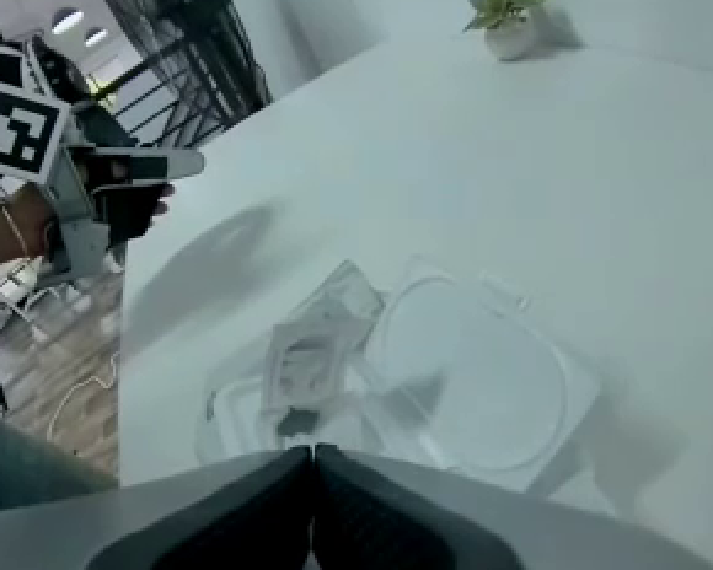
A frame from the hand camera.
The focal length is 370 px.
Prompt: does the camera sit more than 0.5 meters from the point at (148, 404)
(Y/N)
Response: N

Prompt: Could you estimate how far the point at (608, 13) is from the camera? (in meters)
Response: roughly 0.307 meters

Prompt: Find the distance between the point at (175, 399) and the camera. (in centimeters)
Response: roughly 22.0 centimeters

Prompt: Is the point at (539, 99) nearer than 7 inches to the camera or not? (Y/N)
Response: N

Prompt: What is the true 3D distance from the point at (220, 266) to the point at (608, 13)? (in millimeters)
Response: roughly 480 millimeters

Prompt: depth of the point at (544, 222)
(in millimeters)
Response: roughly 216 millimeters

